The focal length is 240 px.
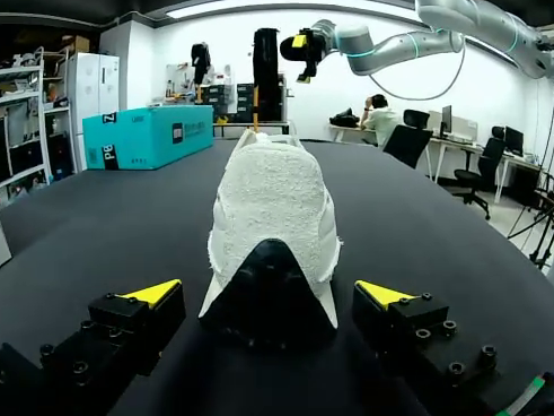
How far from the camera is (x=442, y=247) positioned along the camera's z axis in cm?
24.1

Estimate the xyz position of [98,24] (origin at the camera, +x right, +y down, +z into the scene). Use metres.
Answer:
(-3.027, -3.075, 2.236)

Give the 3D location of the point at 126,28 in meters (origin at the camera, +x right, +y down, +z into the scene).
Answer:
(-2.307, -2.728, 2.332)

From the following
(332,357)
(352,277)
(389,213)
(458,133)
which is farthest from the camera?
(458,133)

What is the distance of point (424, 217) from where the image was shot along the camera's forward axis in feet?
1.044

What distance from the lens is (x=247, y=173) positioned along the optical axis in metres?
0.108

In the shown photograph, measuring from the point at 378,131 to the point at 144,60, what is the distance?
3.591 meters

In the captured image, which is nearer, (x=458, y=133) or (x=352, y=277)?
(x=352, y=277)

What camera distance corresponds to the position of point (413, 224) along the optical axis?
29.8 centimetres

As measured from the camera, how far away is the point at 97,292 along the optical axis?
153 millimetres

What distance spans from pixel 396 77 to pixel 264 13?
2.109 m

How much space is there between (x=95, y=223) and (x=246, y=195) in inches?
11.31

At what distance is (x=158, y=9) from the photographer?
232.4 cm

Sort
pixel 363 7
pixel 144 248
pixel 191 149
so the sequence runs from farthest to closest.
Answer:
pixel 363 7
pixel 191 149
pixel 144 248

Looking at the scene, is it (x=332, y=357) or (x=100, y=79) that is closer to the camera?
(x=332, y=357)

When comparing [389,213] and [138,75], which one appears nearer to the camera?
[389,213]

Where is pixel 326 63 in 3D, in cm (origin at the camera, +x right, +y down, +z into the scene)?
(68.3, -191.5, 272.9)

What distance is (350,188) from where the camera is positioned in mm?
434

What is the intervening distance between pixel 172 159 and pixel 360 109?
2921mm

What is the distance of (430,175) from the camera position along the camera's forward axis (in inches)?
108.27

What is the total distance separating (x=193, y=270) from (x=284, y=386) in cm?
13.1

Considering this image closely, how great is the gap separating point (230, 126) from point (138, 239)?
8.922 feet

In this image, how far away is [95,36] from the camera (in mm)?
2333
